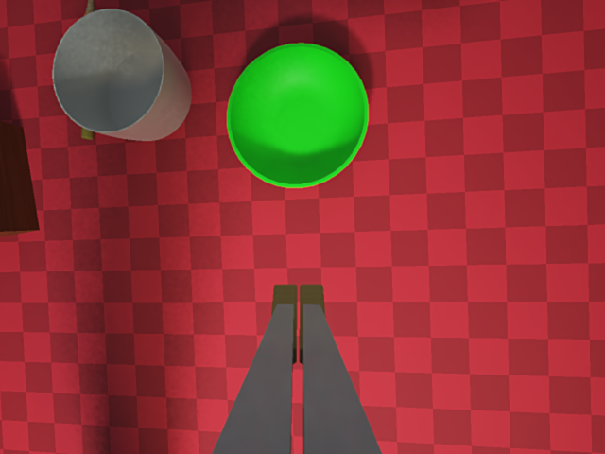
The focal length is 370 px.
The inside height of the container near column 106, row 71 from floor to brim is 2 inches.
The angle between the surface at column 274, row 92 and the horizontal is 31 deg.
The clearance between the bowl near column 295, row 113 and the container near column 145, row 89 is 2 inches.
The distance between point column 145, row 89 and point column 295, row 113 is 6 inches.
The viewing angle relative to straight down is 9 deg.
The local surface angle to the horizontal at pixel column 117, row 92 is 0 deg.
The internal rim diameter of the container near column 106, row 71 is 4 inches.
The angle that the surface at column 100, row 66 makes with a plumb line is 8 deg.
